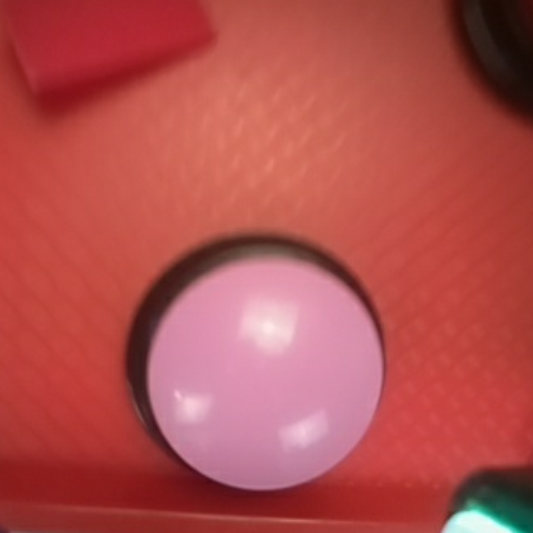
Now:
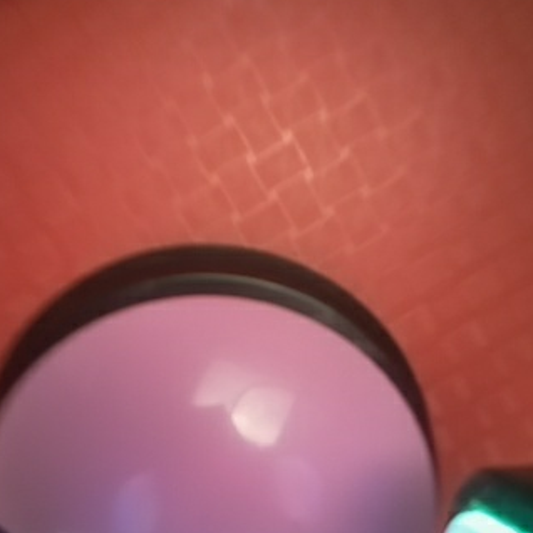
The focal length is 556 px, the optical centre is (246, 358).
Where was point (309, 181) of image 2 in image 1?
[288, 187]
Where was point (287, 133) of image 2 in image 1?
[271, 162]
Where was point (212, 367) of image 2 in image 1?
[259, 297]
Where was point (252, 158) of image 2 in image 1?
[254, 180]
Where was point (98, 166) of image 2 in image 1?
[168, 199]
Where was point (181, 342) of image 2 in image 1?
[243, 288]
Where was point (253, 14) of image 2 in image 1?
[241, 96]
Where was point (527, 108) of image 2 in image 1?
[408, 120]
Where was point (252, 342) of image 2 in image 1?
[276, 282]
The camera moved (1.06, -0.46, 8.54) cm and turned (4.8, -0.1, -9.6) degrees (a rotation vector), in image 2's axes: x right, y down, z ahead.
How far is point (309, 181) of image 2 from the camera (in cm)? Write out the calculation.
Match in image 1: (288, 187)
Lens distortion: small
With the camera's turn undone = (288, 187) rotated by (-4.8, 0.1, 9.6) degrees = (312, 246)
Parallax in y = 246 - 181 = 65 px
Pixels from centre = 246 - 358 = -112 px
Depth = (focal length * move down - pixels from centre * move ahead) / parallax = (556 * (-0.46) - (-112) * 8.54) / 65 = (-255.76 - (-956.48)) / 65 = 700.72 / 65 = 10.8 cm
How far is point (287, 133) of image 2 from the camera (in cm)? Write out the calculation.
Match in image 1: (271, 162)
Lens distortion: small
With the camera's turn undone = (271, 162) rotated by (-4.8, 0.1, 9.6) degrees = (299, 219)
Parallax in y = 219 - 133 = 86 px
Pixels from centre = 219 - 358 = -139 px
Depth = (focal length * move down - pixels from centre * move ahead) / parallax = (556 * (-0.46) - (-139) * 8.54) / 86 = (-255.76 - (-1187.06)) / 86 = 931.3 / 86 = 10.8 cm
